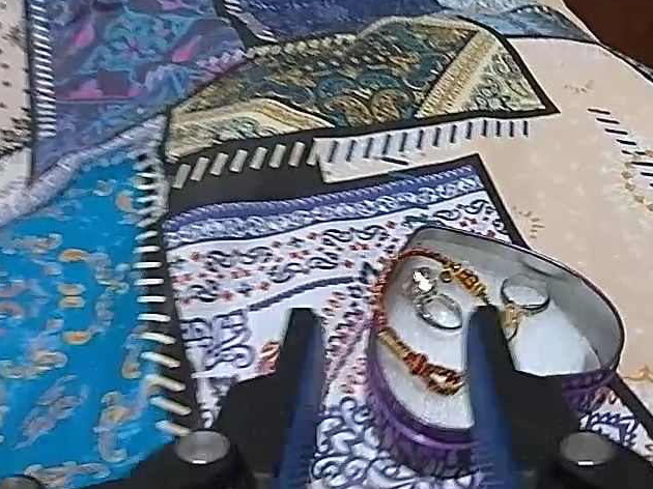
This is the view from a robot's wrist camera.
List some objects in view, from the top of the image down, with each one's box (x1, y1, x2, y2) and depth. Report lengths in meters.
purple heart-shaped box: [367, 225, 624, 477], 0.247 m
beaded bracelet: [372, 249, 526, 397], 0.222 m

